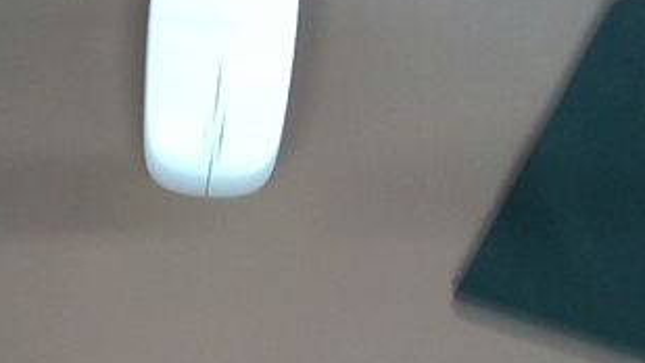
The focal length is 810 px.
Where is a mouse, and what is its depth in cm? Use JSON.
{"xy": [222, 28], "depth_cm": 32.0}
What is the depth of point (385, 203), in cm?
37.1
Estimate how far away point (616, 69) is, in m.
0.346
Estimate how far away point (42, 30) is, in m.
0.337
